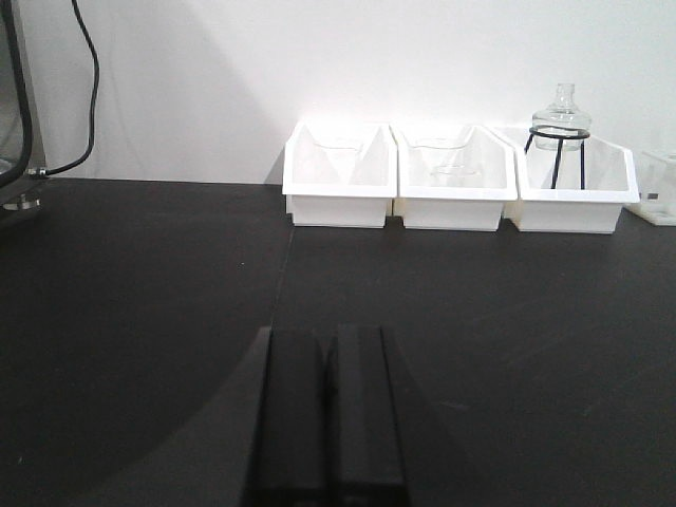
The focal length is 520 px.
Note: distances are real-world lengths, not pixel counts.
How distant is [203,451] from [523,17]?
876 millimetres

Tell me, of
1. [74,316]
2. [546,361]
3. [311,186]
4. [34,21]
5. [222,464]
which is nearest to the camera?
[222,464]

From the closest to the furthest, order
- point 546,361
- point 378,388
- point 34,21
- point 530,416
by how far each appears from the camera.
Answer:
1. point 378,388
2. point 530,416
3. point 546,361
4. point 34,21

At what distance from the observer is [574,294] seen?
21.68 inches

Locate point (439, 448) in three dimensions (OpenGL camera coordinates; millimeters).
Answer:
(17, -33, -77)

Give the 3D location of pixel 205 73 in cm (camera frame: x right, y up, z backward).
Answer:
(-19.3, 24.8, -84.3)

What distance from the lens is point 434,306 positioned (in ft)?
1.71

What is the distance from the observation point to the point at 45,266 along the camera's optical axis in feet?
1.92

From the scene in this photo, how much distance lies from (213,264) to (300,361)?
515 mm

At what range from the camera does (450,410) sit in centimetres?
37.8

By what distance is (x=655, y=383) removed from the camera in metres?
0.41

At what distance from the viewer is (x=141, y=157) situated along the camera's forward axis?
0.89m

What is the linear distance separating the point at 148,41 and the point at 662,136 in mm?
853

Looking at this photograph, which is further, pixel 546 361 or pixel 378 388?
pixel 546 361

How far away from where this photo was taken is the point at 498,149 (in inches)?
28.83

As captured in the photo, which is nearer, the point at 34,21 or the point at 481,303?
the point at 481,303

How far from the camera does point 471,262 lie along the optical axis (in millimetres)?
619

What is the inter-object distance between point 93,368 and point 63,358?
0.098ft

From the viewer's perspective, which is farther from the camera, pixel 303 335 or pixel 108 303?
pixel 108 303

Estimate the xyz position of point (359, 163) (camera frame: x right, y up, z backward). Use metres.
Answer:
(0.056, 0.105, -0.847)

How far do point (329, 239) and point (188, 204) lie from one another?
248 millimetres

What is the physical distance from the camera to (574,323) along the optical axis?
0.49 metres

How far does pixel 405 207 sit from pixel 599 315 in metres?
0.28
